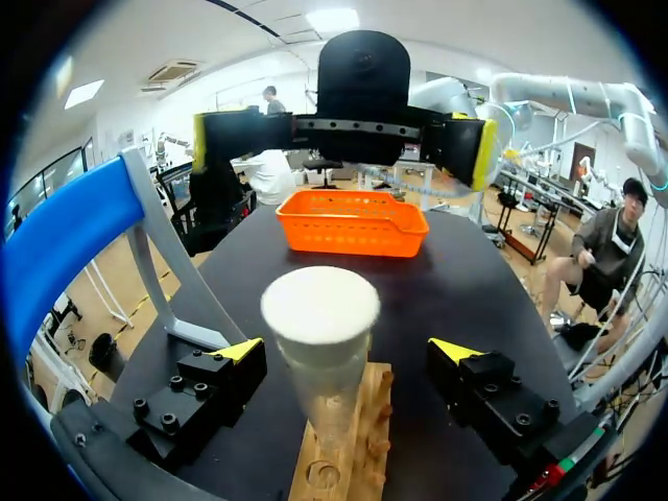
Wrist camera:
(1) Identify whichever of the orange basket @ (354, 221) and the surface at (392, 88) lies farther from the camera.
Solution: the orange basket @ (354, 221)
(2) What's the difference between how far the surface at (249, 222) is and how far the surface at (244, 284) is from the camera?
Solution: 8.2 inches
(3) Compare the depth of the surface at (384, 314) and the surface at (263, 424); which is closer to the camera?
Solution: the surface at (263, 424)
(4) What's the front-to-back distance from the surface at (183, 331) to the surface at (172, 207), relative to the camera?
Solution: 28.2 inches
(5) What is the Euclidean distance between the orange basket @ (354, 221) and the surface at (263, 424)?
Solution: 13.4 inches
